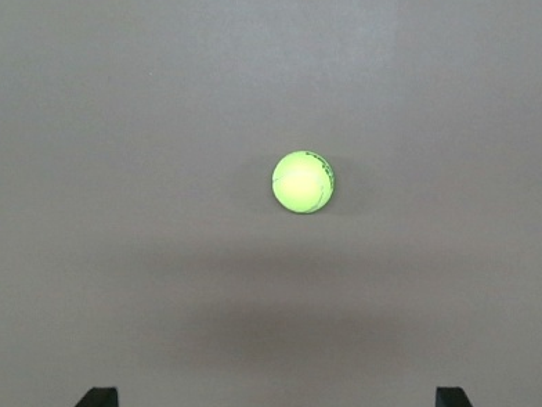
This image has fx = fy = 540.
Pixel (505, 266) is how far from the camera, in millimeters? Somewhere near 557 mm.
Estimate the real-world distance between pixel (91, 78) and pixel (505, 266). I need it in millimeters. About 476 mm.
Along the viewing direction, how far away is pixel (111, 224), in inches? Pixel (111, 224) sits about 23.1 in away.
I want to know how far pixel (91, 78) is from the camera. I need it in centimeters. 56.0 cm from the camera.
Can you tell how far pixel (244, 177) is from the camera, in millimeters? It's 567 mm away.
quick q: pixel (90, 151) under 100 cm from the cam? Yep.
